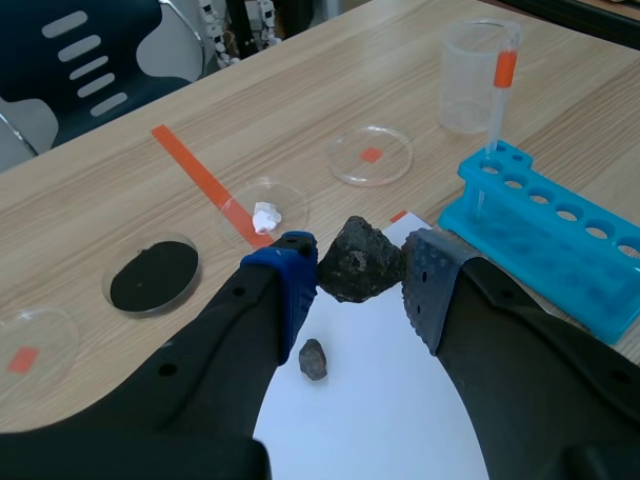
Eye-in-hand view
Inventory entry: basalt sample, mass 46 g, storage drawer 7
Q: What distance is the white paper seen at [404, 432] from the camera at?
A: ~27.0cm.
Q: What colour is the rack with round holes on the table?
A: Bright blue
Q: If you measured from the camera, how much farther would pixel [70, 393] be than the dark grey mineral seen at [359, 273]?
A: ~17.4cm.
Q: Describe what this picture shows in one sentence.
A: A gripper holds a dark, rough rock above a wooden table set with a white sheet, clear round dishes, a holed rack and a clear cup.
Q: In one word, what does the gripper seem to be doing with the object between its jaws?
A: Holding
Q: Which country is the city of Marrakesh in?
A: Marrakesh is in Morocco.
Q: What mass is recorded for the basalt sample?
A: 46 g
